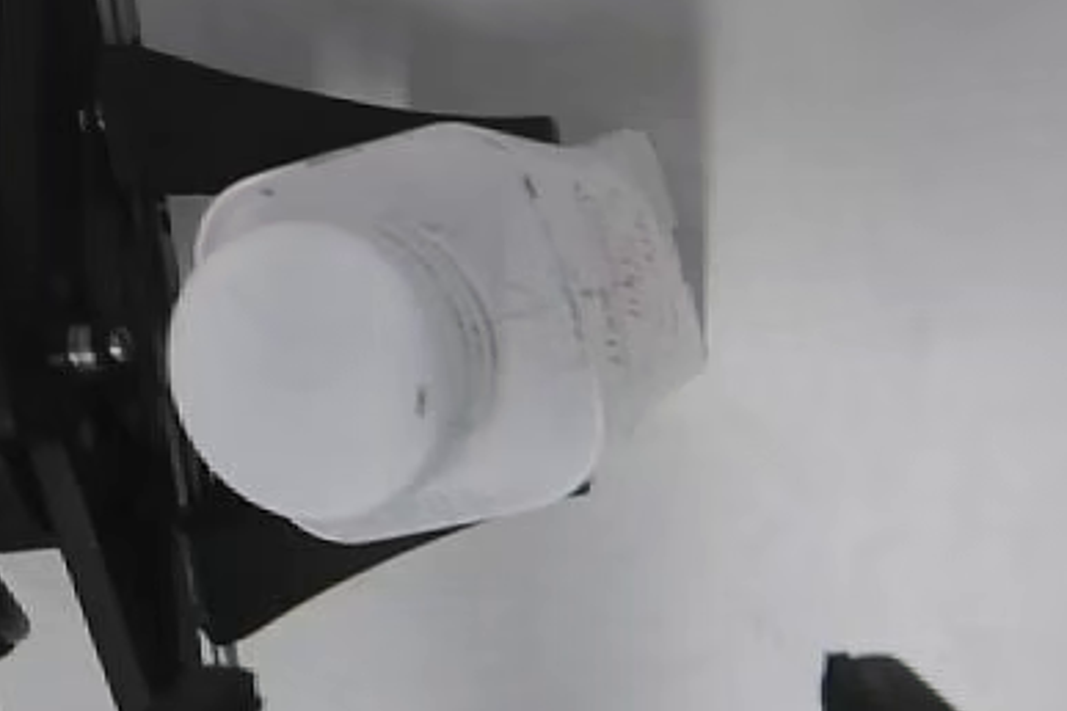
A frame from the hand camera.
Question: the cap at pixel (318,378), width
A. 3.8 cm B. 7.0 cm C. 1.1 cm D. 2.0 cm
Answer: A

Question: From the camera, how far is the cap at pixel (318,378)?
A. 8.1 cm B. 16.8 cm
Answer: B

